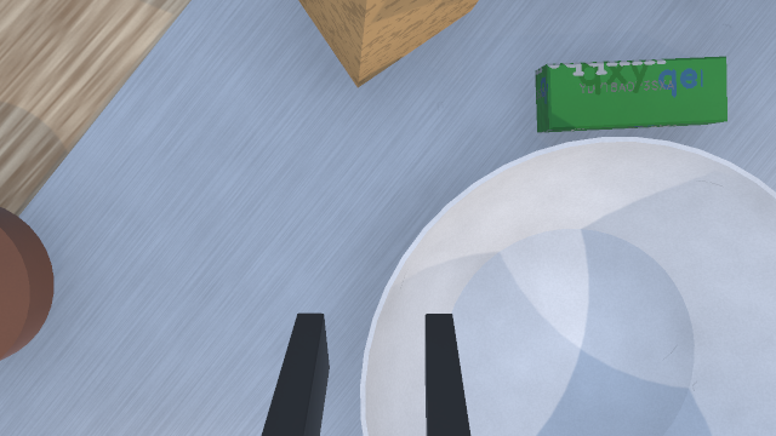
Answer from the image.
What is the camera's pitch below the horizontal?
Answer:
85 degrees
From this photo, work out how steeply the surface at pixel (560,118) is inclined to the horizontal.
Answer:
0 degrees
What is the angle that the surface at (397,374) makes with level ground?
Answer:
53 degrees
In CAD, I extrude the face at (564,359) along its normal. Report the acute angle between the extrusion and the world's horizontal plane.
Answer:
90 degrees
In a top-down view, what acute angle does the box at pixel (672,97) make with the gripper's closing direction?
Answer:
3 degrees
